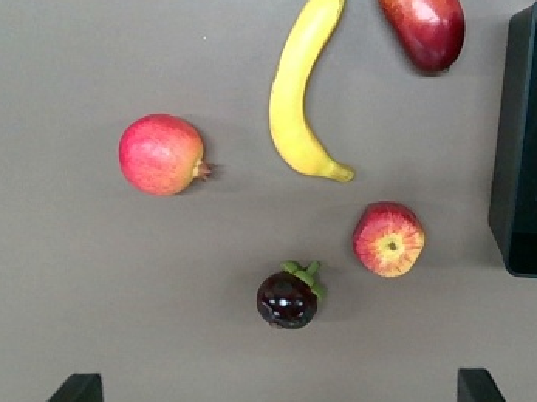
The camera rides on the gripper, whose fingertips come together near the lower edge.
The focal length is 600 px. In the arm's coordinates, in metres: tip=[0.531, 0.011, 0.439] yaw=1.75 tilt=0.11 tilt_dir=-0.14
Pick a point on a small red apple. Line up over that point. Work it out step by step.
Small red apple: at (387, 240)
Spot straight below the gripper: (327, 133)
Gap right in the picture ≈ 0.056 m
Gap up in the picture ≈ -0.093 m
Picture right, in the arm's axes = (cos(yaw), sin(yaw)) = (cos(1.75), sin(1.75)) = (-0.178, 0.984)
Picture up, in the arm's axes = (-sin(yaw), cos(yaw)) = (-0.984, -0.178)
Move = gap right * picture right + gap up * picture up = 0.056 * (-0.178, 0.984) + (-0.093) * (-0.984, -0.178) = (0.082, 0.072) m
Target = tip + move = (0.531, 0.011) + (0.082, 0.072) = (0.613, 0.083) m
Length of the move = sqrt(0.082^2 + 0.072^2) = 0.109 m
Lined up already (within 0.02 m)? 0.109 >= 0.02, so no
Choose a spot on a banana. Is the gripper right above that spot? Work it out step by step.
Banana: at (302, 150)
Spot straight below the gripper: (327, 133)
Gap right in the picture ≈ -0.024 m
Gap up in the picture ≈ -0.012 m
Picture right, in the arm's axes = (cos(yaw), sin(yaw)) = (cos(1.75), sin(1.75)) = (-0.178, 0.984)
Picture up, in the arm's axes = (-sin(yaw), cos(yaw)) = (-0.984, -0.178)
Move = gap right * picture right + gap up * picture up = -0.024 * (-0.178, 0.984) + (-0.012) * (-0.984, -0.178) = (0.016, -0.021) m
Target = tip + move = (0.531, 0.011) + (0.016, -0.021) = (0.547, -0.010) m
Length of the move = sqrt(0.016^2 + (-0.021)^2) = 0.026 m
Lined up (within 0.02 m)? 0.026 >= 0.02, so no
